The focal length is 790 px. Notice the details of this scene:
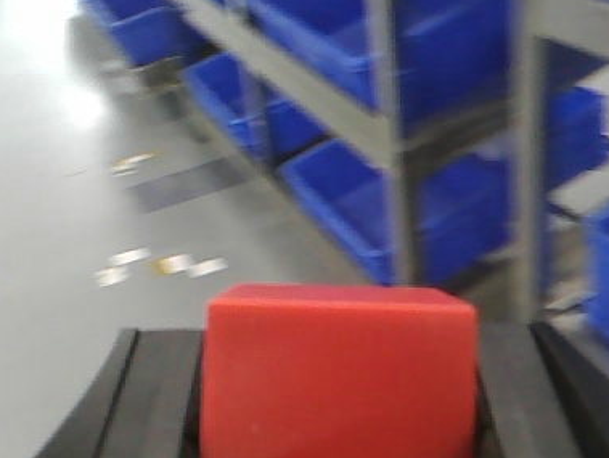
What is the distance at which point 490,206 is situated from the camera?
1.548 m

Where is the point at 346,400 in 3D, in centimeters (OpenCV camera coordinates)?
(0.5, 2.0, 9.7)

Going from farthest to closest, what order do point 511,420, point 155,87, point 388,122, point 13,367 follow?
point 155,87 > point 13,367 > point 388,122 > point 511,420

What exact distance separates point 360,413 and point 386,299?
14 millimetres

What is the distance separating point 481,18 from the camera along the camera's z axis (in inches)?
50.92

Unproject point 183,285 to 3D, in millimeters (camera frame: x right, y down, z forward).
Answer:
(-278, 128, 1869)

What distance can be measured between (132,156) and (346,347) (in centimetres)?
240.6

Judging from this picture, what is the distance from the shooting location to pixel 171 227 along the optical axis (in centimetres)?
208.4

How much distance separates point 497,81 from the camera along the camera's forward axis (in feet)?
4.488

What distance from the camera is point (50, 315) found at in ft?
6.013

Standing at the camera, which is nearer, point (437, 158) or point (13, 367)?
point (437, 158)

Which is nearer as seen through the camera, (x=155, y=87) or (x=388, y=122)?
(x=388, y=122)

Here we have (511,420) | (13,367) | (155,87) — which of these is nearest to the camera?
(511,420)

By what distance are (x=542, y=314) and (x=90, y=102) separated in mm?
2063

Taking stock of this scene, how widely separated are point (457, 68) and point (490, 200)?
329 mm

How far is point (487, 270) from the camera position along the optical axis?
5.404 ft

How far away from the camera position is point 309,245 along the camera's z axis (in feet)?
6.385

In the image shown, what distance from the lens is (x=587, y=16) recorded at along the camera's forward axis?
32.43 inches

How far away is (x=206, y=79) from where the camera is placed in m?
2.312

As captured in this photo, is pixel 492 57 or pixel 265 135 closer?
pixel 492 57

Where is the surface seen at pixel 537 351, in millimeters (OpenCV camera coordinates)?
(30, 16, 103)

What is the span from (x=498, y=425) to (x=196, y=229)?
1.996 metres

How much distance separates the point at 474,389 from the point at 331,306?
20mm
